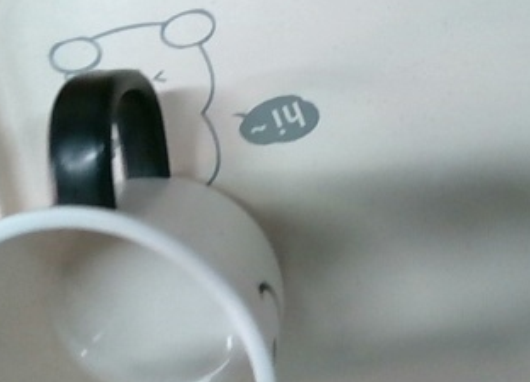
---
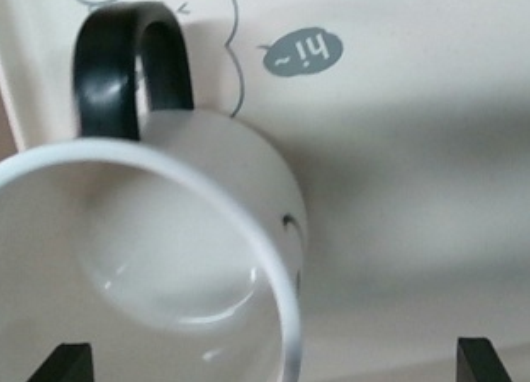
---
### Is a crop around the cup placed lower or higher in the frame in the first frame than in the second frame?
lower

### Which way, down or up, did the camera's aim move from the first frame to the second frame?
down

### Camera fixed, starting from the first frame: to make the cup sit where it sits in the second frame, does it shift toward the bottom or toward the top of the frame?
toward the top

